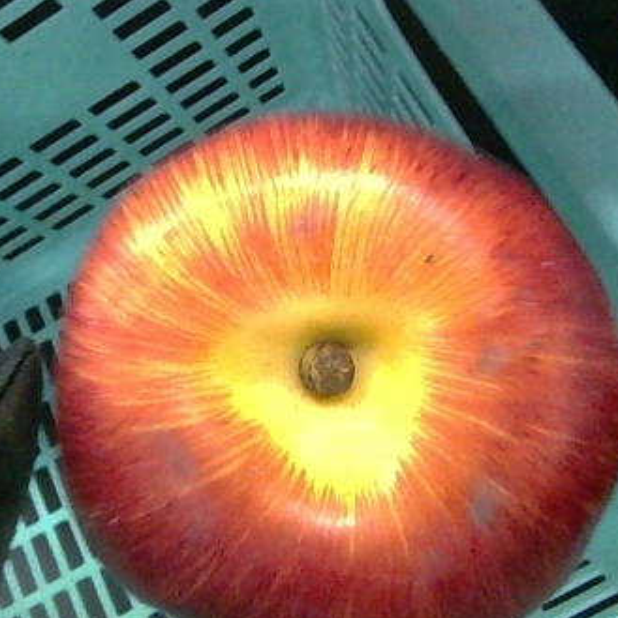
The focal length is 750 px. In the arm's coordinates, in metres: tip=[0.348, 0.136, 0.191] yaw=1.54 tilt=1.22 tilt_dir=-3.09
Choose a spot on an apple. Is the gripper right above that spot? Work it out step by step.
Apple: pixel (421, 286)
Spot straight below the gripper: (329, 370)
Offset right in the picture ≈ 0.013 m
Offset up in the picture ≈ -0.001 m
Picture right, in the arm's axes = (cos(yaw), sin(yaw)) = (cos(1.54), sin(1.54)) = (0.031, 1.000)
Picture up, in the arm's axes = (-sin(yaw), cos(yaw)) = (-1.000, 0.031)
Move = offset right × picture right + offset up × picture up = 0.013 × (0.031, 1.000) + (-0.001) × (-1.000, 0.031) = (0.001, 0.013) m
Goal = tip + move = (0.348, 0.136) + (0.001, 0.013) = (0.349, 0.149) m
Length of the move = √(0.001² + 0.013²) = 0.013 m
Lined up (within 0.02 m)? 0.013 < 0.02, so yes
